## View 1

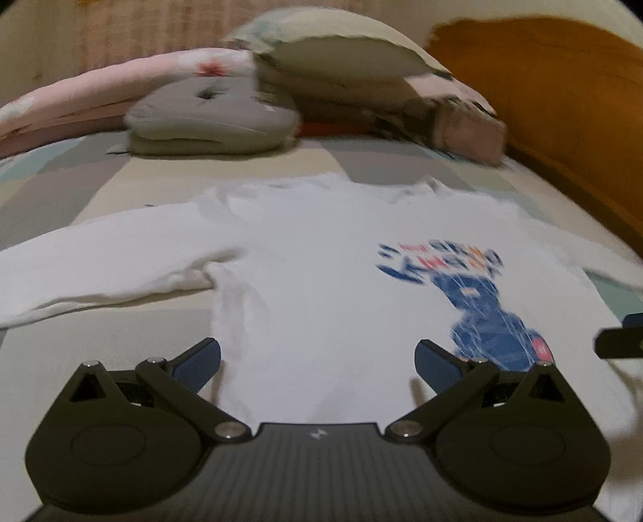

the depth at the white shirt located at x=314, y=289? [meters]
0.215 meters
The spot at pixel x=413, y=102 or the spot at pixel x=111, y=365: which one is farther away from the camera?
The spot at pixel x=413, y=102
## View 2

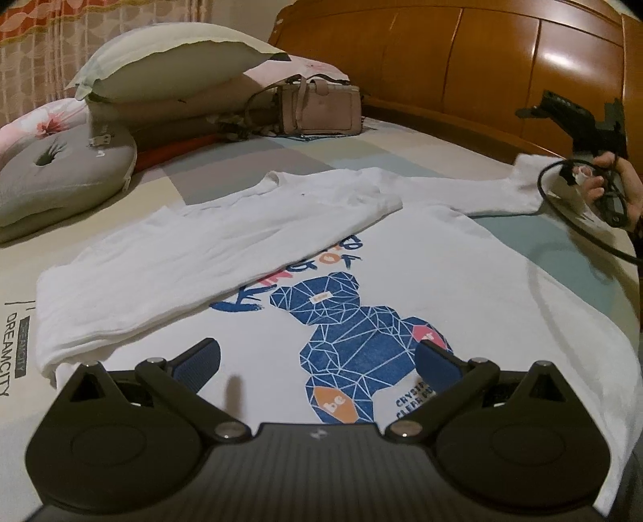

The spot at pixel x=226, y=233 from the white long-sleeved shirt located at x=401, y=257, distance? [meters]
0.165 meters
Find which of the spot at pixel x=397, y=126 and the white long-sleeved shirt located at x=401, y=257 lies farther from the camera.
The spot at pixel x=397, y=126
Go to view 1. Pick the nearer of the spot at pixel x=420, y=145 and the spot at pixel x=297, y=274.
The spot at pixel x=297, y=274
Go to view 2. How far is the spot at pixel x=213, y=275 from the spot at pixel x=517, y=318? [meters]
0.249 meters
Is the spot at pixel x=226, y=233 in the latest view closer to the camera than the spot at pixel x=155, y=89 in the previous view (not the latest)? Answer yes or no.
Yes
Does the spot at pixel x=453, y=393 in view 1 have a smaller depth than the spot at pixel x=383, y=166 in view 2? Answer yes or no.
Yes
